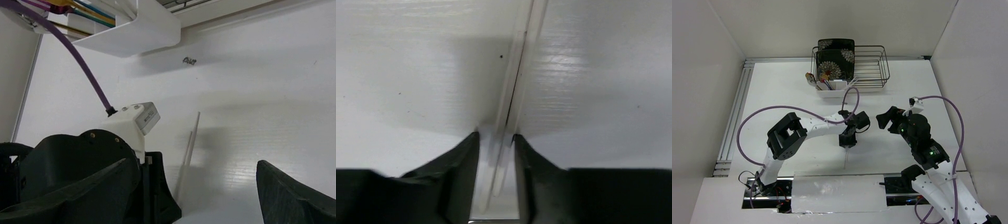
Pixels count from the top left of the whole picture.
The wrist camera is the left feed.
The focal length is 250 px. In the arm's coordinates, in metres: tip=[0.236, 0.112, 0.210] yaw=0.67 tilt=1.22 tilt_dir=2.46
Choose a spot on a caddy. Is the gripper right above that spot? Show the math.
Caddy: pixel (133, 30)
Spot straight below the gripper: (278, 188)
Error right in the image ≈ -0.152 m
Error up in the image ≈ 0.212 m
Image right, in the arm's axes = (cos(yaw), sin(yaw)) = (cos(0.67), sin(0.67)) = (0.784, 0.621)
Image up, in the arm's axes = (-sin(yaw), cos(yaw)) = (-0.621, 0.784)
Move = error right × image right + error up × image up = -0.152 × (0.784, 0.621) + 0.212 × (-0.621, 0.784) = (-0.251, 0.072) m
New position = tip + move = (0.236, 0.112) + (-0.251, 0.072) = (-0.015, 0.184) m
Distance to move = √((-0.251)² + 0.072²) = 0.261 m
Lined up (within 0.02 m)? 0.261 ≥ 0.02, so no
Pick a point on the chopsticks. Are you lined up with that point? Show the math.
Chopsticks: pixel (184, 160)
Spot straight below the gripper: (278, 188)
Error right in the image ≈ -0.140 m
Error up in the image ≈ 0.047 m
Image right, in the arm's axes = (cos(yaw), sin(yaw)) = (cos(0.67), sin(0.67)) = (0.784, 0.621)
Image up, in the arm's axes = (-sin(yaw), cos(yaw)) = (-0.621, 0.784)
Move = error right × image right + error up × image up = -0.140 × (0.784, 0.621) + 0.047 × (-0.621, 0.784) = (-0.139, -0.050) m
New position = tip + move = (0.236, 0.112) + (-0.139, -0.050) = (0.097, 0.062) m
Distance to move = √((-0.139)² + (-0.050)²) = 0.148 m
Lined up (within 0.02 m)? 0.148 ≥ 0.02, so no
